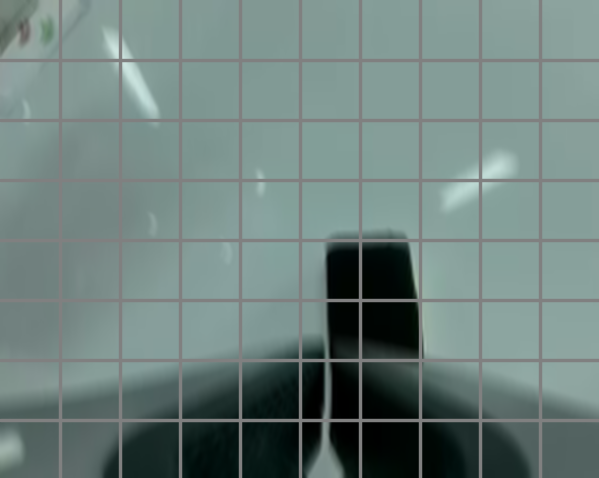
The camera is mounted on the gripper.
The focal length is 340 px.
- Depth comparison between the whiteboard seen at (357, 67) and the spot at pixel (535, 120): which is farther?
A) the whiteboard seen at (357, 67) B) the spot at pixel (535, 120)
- A)
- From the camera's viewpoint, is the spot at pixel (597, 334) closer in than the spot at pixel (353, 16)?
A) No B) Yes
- B)
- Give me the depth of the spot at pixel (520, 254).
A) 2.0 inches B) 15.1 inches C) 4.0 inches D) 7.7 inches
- D)
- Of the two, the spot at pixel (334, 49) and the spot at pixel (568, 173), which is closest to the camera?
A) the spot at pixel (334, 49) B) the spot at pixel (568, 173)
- B)
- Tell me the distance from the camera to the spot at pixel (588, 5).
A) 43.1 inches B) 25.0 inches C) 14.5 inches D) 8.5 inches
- D)
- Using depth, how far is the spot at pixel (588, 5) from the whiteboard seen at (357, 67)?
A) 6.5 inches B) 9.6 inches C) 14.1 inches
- B)
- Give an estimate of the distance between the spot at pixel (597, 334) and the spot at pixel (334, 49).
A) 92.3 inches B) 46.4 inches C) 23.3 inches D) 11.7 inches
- D)
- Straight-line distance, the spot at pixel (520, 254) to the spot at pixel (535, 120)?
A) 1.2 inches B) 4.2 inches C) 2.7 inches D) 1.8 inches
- B)
